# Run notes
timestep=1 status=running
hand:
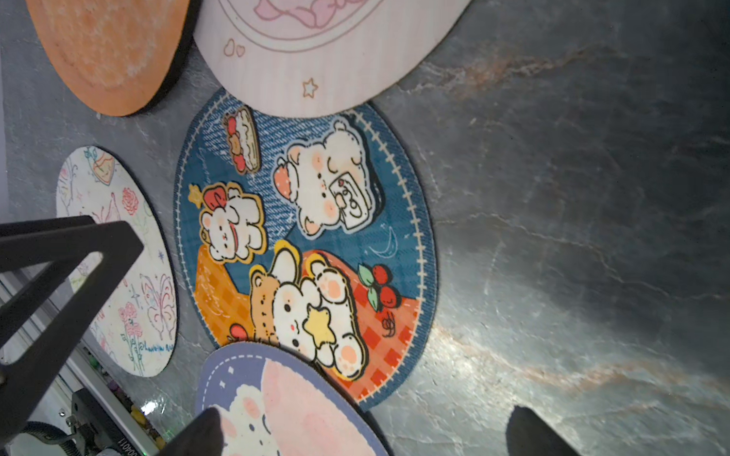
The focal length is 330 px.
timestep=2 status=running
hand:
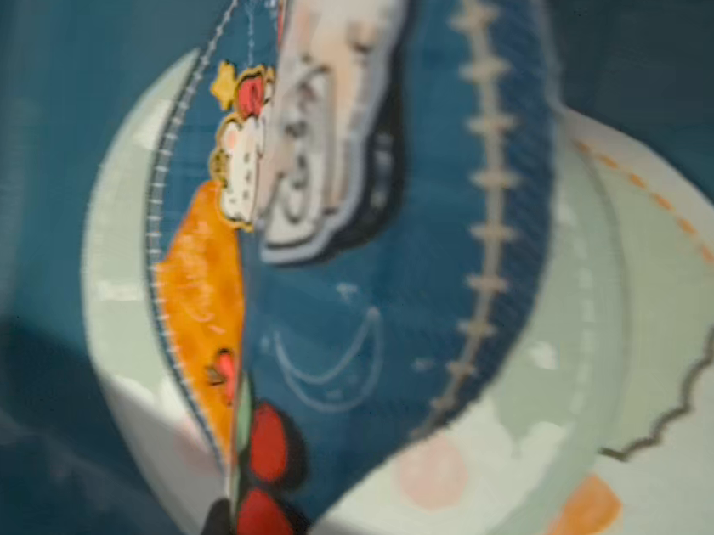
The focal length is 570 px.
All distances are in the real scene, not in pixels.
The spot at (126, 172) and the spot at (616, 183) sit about 15.6 centimeters from each other.
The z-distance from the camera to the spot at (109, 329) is 21.0 centimeters.
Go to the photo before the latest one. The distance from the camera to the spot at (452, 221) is 13.3 centimeters.
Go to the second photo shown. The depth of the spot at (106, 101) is 20.0 centimeters.
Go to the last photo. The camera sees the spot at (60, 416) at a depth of 21.9 centimeters.
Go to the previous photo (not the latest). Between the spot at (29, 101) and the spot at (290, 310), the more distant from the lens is the spot at (29, 101).
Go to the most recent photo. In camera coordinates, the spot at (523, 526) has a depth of 18.4 centimeters.
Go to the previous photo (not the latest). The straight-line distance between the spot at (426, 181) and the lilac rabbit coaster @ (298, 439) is 16.6 centimeters.
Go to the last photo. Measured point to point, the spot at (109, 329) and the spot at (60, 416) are 4.4 centimeters apart.
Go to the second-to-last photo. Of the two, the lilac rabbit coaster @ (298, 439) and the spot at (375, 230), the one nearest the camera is the spot at (375, 230).
